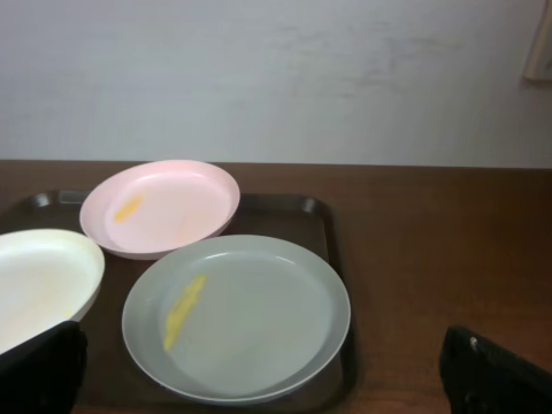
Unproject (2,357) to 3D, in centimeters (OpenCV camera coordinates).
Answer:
(-5.4, 2.9, 7.1)

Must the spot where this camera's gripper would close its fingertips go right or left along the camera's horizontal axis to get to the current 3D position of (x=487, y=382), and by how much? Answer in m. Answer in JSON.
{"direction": "right", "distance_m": 0.047}

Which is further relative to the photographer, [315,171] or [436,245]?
[315,171]

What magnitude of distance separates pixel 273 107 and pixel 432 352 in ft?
1.36

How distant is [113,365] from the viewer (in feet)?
0.92

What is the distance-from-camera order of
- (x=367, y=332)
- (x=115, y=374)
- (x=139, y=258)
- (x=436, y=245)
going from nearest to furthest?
1. (x=115, y=374)
2. (x=367, y=332)
3. (x=139, y=258)
4. (x=436, y=245)

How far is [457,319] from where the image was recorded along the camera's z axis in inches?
13.07

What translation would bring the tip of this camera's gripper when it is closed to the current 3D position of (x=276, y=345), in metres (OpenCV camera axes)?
(0.004, 0.076, 0.204)

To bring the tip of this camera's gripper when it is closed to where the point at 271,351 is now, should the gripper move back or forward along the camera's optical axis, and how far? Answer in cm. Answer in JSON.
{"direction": "forward", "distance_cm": 20.0}

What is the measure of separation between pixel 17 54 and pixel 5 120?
0.12 m

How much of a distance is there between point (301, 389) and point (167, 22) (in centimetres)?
50.6

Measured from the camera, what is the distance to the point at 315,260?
0.37m

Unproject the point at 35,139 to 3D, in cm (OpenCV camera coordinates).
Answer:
(-41.5, -11.6, 62.2)

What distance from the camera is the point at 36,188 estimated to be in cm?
54.3

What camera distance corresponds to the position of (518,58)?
54.3 centimetres

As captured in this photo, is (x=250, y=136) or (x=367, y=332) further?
(x=250, y=136)

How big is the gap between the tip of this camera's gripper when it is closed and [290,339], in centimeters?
22.3

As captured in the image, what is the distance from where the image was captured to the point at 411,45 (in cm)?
53.8

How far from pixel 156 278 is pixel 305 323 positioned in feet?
0.47

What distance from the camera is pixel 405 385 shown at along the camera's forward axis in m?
0.27

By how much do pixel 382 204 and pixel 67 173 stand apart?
492 mm

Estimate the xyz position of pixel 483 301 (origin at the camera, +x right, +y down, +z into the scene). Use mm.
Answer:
(192, 88, 351)

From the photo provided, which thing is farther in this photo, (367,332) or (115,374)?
(367,332)

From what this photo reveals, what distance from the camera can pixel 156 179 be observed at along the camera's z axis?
0.50 m

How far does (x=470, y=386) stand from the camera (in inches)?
3.29

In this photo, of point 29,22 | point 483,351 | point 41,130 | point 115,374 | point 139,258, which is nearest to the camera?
point 483,351

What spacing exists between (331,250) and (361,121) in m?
0.27
